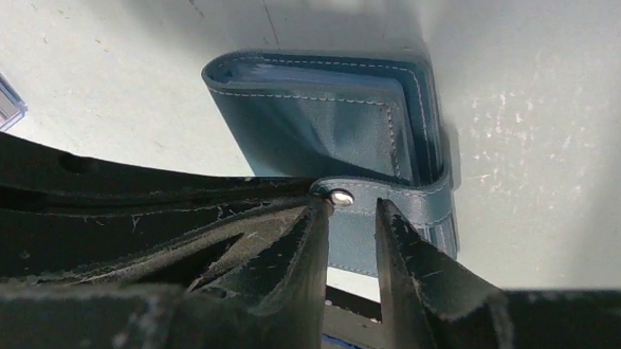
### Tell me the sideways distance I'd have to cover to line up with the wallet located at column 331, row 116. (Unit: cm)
0.6 cm to the left

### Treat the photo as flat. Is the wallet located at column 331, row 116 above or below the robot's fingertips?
above

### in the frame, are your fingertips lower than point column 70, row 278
no

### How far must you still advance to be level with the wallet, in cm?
1.8 cm

